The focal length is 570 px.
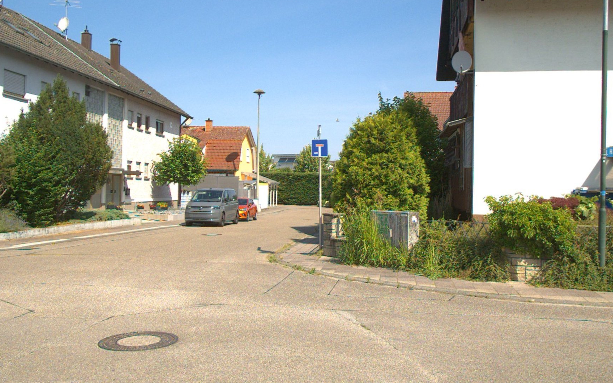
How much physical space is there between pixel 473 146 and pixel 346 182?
3926 millimetres

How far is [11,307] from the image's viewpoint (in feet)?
24.6

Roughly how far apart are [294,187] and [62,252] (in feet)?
203

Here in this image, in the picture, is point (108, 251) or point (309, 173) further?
point (309, 173)

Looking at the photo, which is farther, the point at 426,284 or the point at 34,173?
the point at 34,173

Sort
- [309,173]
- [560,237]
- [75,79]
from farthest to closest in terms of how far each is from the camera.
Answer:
[309,173]
[75,79]
[560,237]

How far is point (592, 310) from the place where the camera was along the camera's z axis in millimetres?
7842

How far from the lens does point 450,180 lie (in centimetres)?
2159

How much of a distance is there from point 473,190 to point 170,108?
25515mm

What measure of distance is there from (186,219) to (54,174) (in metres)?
9.03

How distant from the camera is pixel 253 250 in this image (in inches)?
645

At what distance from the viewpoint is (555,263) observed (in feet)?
31.7

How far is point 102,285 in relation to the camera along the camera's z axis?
9362 millimetres

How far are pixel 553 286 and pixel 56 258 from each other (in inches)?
413

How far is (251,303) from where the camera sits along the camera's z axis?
26.5 ft

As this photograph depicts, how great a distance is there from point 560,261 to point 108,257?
31.9 feet

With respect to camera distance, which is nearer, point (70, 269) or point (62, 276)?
point (62, 276)

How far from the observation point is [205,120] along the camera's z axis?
2446 inches

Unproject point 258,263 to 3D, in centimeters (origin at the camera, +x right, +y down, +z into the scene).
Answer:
(-109, 155, 1294)

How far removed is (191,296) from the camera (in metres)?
8.48

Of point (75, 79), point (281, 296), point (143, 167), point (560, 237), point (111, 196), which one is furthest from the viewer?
point (143, 167)

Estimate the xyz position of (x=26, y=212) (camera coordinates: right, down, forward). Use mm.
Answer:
(-9560, 667, 19437)

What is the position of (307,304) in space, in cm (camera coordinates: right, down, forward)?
(1, 149, 795)
